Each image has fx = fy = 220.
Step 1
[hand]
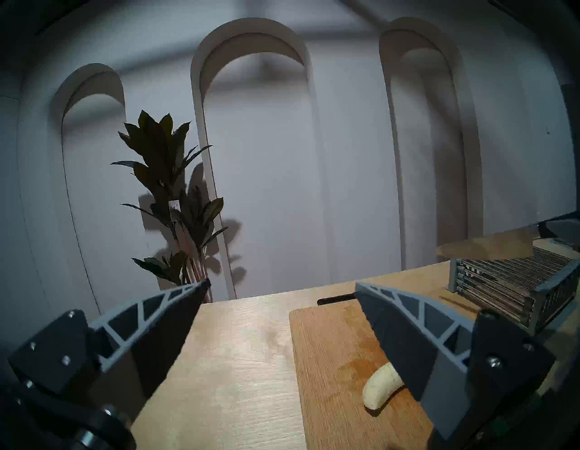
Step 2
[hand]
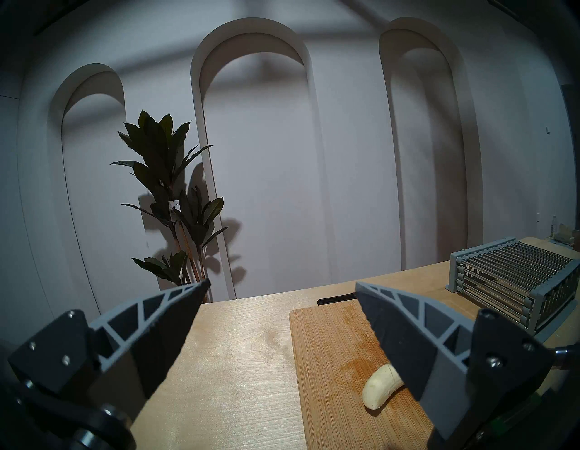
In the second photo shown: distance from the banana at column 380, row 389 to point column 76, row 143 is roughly 2.36 m
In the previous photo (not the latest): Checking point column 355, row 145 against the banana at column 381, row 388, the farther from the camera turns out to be point column 355, row 145.
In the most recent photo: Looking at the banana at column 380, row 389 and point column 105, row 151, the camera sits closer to the banana at column 380, row 389.
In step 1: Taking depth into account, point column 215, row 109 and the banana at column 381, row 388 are 1.77 m apart.
